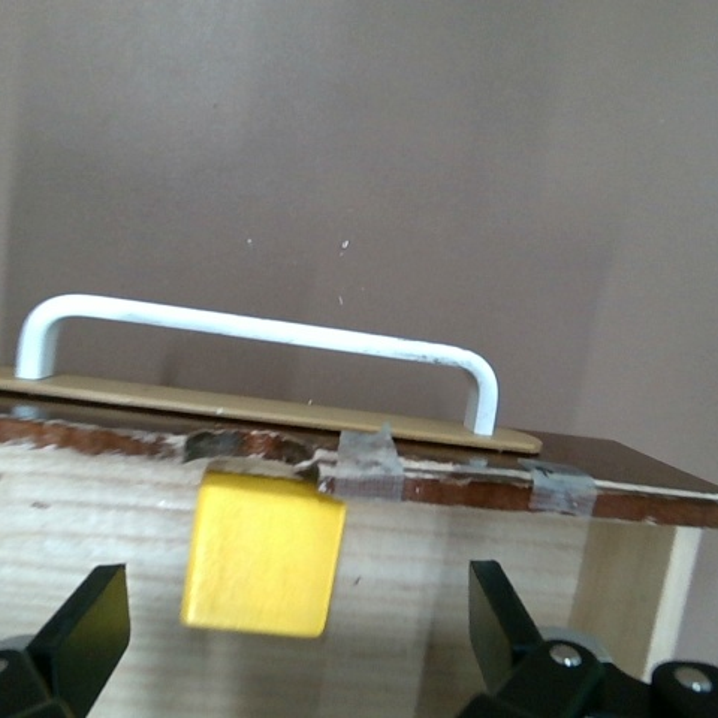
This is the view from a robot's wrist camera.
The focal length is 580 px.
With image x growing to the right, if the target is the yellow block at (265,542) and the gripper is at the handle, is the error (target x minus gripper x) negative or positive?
positive
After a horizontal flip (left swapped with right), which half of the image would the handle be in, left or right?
right
